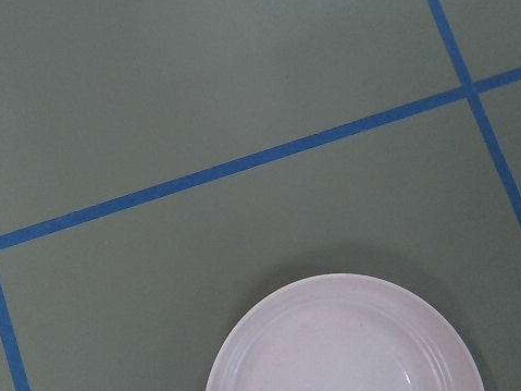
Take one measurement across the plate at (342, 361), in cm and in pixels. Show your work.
Actual span ≈ 18.3 cm
Opposite edges: (215, 361), (473, 361)
Span in pixels = 473 - 215 = 258 px
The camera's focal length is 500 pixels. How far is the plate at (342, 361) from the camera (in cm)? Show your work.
Distance = focal length * actual span / span in pixels = 500 * 18.3 / 258 = 35.5 cm
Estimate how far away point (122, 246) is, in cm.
38.2
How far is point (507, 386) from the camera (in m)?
0.380
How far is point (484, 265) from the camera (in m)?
0.393
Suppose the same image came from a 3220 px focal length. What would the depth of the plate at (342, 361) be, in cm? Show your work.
Distance = focal length * actual span / span in pixels = 3220 * 18.3 / 258 = 228.4 cm
